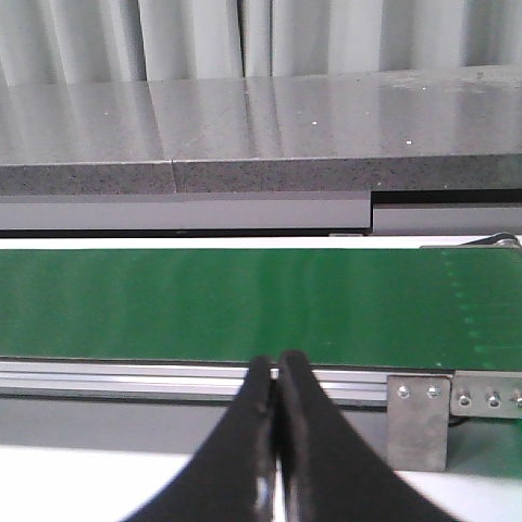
The bolted bracket at (418, 419) is approximately 3.4 cm in width.
